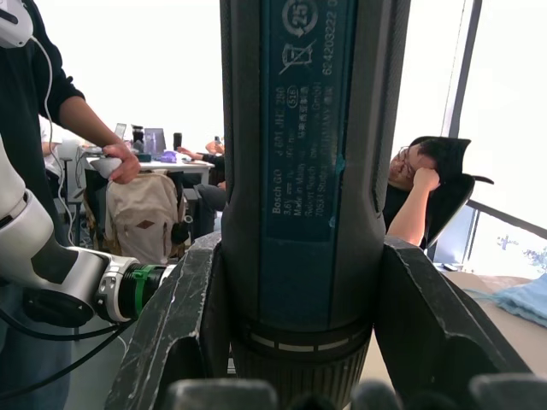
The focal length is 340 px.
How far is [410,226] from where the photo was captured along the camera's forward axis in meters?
1.003

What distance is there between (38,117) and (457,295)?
84.0cm

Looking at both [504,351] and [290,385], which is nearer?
[504,351]

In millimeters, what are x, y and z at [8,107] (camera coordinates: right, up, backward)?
(-485, 172, -597)

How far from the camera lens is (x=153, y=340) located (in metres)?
0.056

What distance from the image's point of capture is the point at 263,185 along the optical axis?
2.54 inches

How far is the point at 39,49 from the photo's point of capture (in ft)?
2.313

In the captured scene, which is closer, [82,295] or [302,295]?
[302,295]

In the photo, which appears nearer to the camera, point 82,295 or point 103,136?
point 82,295

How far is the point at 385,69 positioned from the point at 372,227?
31 millimetres

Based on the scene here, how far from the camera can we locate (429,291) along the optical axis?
2.45 inches

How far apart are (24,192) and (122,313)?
0.151 m

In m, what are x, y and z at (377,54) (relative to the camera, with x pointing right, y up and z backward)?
(0.018, 0.026, -0.059)

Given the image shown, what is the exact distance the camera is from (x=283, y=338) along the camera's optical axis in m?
0.075

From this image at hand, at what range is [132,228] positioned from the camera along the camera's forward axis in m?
1.245

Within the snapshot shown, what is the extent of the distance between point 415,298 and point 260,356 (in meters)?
0.038

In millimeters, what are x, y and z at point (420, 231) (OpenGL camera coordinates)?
(430, -88, -1004)

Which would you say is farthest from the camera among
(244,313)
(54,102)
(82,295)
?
(54,102)

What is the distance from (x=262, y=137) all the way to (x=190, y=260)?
3.1 centimetres

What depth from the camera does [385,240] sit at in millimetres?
81

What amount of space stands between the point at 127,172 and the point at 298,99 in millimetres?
770

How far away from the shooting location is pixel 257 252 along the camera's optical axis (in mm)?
69

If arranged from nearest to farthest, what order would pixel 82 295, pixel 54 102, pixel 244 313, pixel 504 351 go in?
1. pixel 504 351
2. pixel 244 313
3. pixel 82 295
4. pixel 54 102
